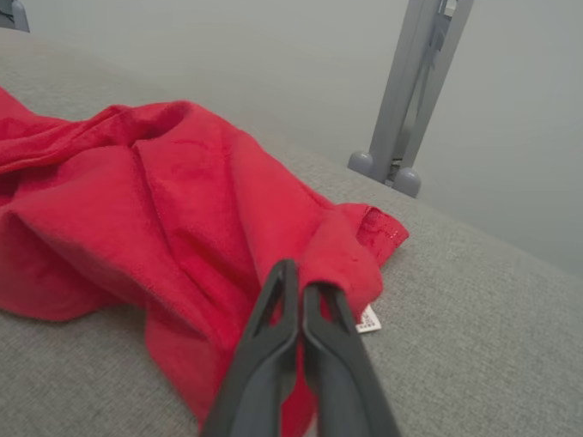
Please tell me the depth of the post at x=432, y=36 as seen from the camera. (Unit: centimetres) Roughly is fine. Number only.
54

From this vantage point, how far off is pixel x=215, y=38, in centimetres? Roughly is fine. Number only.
73

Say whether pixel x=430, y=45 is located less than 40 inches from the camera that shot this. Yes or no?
Yes.

